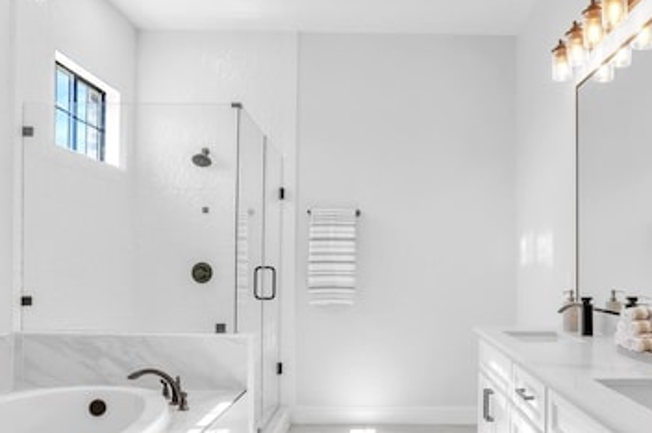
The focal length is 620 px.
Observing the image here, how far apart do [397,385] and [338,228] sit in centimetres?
117

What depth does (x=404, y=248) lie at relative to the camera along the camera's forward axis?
4.31 m

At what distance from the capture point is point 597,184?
2643 mm

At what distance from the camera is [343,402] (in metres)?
4.24

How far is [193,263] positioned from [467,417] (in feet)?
7.11

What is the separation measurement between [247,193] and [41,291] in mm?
1151

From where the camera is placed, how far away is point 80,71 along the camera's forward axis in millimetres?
3738

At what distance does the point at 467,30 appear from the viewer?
4261 millimetres

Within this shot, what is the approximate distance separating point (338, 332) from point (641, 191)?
2.51 meters

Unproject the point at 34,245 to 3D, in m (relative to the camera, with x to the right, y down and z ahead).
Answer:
(-1.38, 0.15, 3.15)

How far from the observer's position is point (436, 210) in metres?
4.31

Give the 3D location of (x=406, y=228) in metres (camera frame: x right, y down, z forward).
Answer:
(0.57, 0.09, 4.32)

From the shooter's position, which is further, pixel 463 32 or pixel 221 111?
pixel 463 32

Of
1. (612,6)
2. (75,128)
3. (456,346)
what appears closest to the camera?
(612,6)

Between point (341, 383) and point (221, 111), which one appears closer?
point (221, 111)

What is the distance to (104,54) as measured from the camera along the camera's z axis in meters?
4.00

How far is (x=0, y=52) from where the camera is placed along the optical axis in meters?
3.02

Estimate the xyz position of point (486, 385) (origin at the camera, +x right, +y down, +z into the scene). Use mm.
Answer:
(702, 741, 2605)

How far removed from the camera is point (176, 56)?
447cm

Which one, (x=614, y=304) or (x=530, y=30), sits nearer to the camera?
(x=614, y=304)

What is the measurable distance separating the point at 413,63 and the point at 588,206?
6.60 feet

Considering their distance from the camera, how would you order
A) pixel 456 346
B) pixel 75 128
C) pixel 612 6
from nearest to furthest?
pixel 612 6, pixel 75 128, pixel 456 346

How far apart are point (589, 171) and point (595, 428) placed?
1.74 metres
